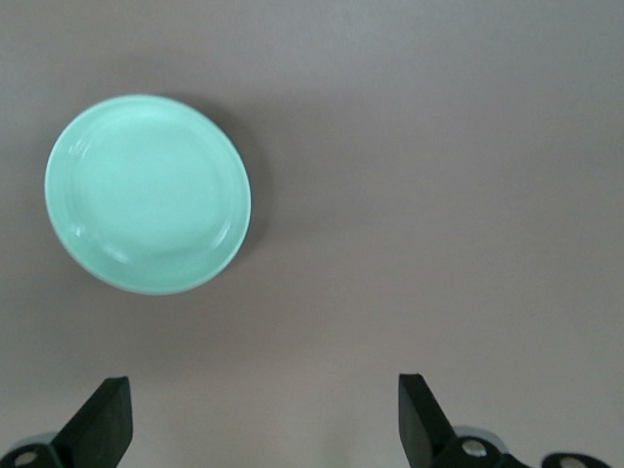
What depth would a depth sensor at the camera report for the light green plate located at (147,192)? ~449 mm
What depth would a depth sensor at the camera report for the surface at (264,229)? ~475 mm
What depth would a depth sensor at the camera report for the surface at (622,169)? ~472 mm
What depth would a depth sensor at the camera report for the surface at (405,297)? ~512 mm
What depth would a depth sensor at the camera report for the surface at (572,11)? ~414 mm
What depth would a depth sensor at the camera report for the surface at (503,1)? ~408 mm
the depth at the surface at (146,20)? ~397 mm
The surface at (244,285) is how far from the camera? ~497 mm
